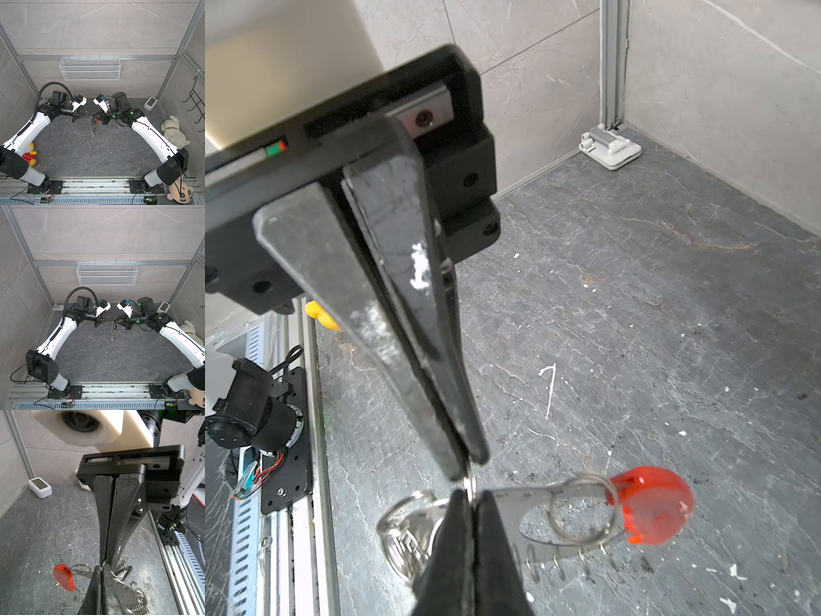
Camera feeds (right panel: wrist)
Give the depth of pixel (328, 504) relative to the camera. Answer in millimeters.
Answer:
I'd estimate 423 mm.
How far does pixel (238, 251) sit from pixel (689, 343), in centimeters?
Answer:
My estimate is 46.2 cm.
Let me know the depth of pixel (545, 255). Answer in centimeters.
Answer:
The depth is 57.4 cm.
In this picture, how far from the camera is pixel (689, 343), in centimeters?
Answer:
44.5 cm, roughly.
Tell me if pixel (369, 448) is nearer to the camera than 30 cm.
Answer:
no
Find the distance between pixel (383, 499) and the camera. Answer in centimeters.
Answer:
40.8 cm or so.
